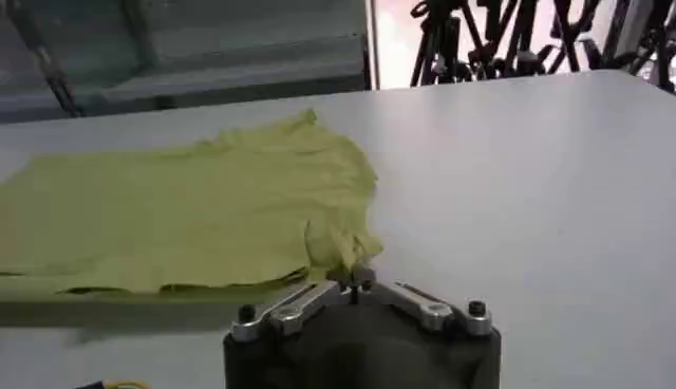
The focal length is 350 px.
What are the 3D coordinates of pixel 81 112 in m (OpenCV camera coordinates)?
(-0.855, -0.291, 1.136)

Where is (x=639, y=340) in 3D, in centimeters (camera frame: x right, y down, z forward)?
(17.3, 8.1, 20.1)

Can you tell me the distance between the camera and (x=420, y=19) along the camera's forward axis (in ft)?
4.317

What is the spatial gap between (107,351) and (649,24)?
4.671 ft

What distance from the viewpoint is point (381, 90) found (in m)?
0.612

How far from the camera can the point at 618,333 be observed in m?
0.206

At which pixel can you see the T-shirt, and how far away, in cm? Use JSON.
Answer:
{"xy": [181, 218], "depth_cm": 33.7}

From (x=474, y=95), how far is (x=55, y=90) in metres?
1.241

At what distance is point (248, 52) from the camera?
1.350m

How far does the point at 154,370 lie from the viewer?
0.723 ft

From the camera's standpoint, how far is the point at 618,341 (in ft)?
0.663

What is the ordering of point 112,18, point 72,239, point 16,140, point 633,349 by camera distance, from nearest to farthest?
1. point 633,349
2. point 72,239
3. point 16,140
4. point 112,18

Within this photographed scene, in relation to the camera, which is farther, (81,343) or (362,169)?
(362,169)

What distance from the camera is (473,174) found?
36.2 cm

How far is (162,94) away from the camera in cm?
115.9

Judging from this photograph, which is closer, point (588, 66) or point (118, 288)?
point (118, 288)

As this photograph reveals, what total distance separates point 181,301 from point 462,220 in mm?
237

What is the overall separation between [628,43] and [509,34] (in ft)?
1.104
